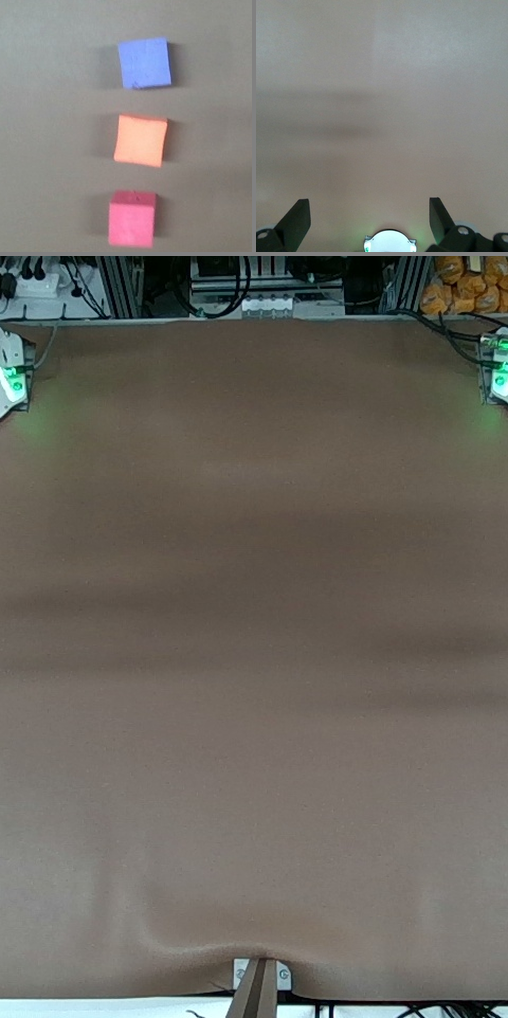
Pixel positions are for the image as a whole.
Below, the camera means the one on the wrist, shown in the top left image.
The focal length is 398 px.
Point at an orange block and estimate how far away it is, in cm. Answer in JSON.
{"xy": [142, 140], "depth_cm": 54.0}
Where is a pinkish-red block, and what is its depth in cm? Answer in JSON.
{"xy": [131, 219], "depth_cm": 54.1}
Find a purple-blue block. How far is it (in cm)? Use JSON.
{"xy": [144, 63], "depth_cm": 50.7}
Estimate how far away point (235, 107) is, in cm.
57.3
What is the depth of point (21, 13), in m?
0.548
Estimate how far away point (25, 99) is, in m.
0.567
